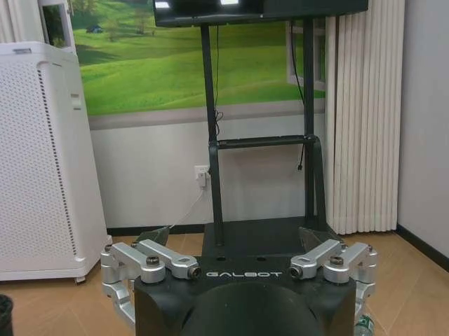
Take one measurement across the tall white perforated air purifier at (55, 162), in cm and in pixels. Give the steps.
True size ≈ 100.6 cm
Edges: (55, 47), (55, 277)
Size in pixels = 277 - 47 = 230 px
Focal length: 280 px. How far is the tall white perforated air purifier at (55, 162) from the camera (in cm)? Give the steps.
Distance from the camera = focal length · true size / size in pixels = 280 · 100.6 / 230 = 122.5 cm
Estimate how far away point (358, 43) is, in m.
1.33
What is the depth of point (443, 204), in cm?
120.5
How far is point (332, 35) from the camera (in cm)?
133.5
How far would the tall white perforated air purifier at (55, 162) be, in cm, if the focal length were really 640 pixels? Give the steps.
Distance from the camera = focal length · true size / size in pixels = 640 · 100.6 / 230 = 279.9 cm
